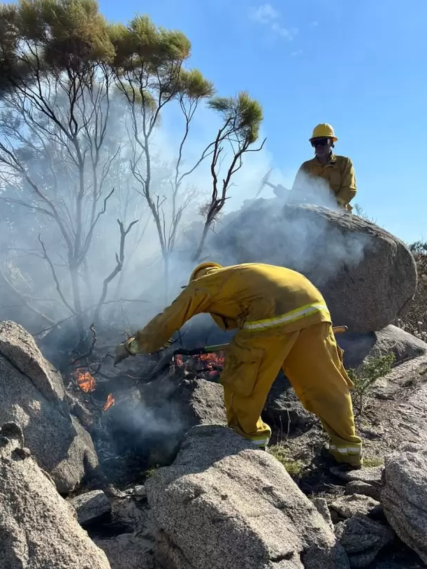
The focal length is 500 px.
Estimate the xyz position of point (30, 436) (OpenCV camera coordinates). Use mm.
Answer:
(-1105, 917, 3047)

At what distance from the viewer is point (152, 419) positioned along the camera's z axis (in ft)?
13.1

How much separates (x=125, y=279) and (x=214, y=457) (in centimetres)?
530

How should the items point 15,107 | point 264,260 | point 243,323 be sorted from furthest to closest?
1. point 15,107
2. point 264,260
3. point 243,323

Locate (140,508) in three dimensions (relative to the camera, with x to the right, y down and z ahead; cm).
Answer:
(-43, 132, 297)

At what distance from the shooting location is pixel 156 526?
2375mm

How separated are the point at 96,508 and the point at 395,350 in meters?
3.87

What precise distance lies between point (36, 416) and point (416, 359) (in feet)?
13.4

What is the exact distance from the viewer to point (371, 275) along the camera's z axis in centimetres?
546

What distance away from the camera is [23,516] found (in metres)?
1.89

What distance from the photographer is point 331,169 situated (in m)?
6.35

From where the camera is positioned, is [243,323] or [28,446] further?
[243,323]

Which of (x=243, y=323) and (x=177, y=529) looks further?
(x=243, y=323)

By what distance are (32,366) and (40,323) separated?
11.4ft

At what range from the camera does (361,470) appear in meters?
3.46

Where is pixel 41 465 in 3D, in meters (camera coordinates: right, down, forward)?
(-1.02, 1.08, 3.00)

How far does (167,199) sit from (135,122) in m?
2.97

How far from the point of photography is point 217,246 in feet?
20.5

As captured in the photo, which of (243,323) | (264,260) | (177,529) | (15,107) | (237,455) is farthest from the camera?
(15,107)

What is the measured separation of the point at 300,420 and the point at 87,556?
2734mm

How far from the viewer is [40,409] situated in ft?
10.6

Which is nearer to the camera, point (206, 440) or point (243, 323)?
point (206, 440)

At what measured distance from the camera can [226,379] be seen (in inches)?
140
